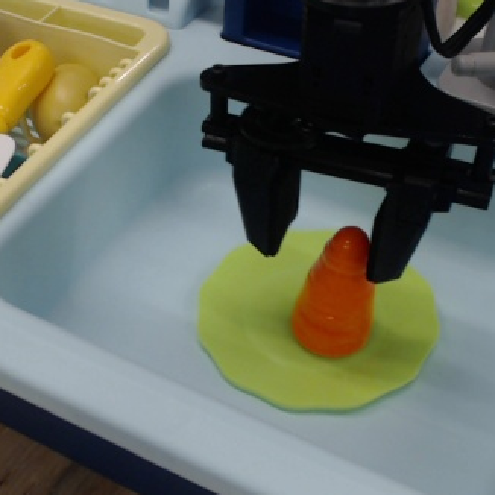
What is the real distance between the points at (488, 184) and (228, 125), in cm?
9.0
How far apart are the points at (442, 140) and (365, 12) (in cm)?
5.2
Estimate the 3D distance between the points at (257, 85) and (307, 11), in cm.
4.1
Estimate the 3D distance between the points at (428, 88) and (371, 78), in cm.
3.4
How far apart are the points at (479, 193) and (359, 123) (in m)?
0.046
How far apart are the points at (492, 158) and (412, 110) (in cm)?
2.9
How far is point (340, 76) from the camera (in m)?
0.283
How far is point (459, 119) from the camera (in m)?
0.289
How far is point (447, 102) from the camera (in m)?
0.296
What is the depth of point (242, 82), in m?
0.312
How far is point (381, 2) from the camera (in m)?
0.255
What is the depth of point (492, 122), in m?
0.287
